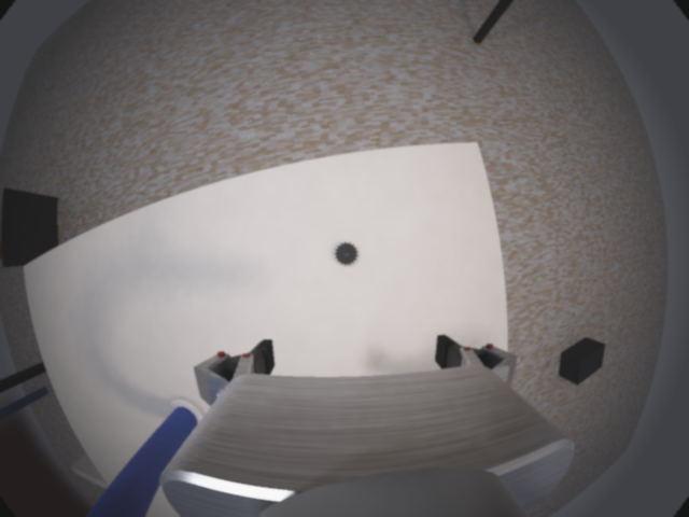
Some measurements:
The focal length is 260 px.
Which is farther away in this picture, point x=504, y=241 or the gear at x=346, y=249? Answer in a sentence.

Between the gear at x=346, y=249 and point x=504, y=241, the one that lies farther from the camera is point x=504, y=241.

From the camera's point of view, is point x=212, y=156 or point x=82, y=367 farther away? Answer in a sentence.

Of point x=82, y=367 and point x=212, y=156, the more distant from the viewpoint is point x=212, y=156.

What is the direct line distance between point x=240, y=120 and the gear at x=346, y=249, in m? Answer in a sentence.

The Euclidean distance from point x=240, y=120 to the gear at x=346, y=249 measures 1.260 meters.

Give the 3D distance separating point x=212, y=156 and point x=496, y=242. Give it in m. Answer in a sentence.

In the real scene, point x=212, y=156 and point x=496, y=242 are separated by 1.403 meters, point to point.

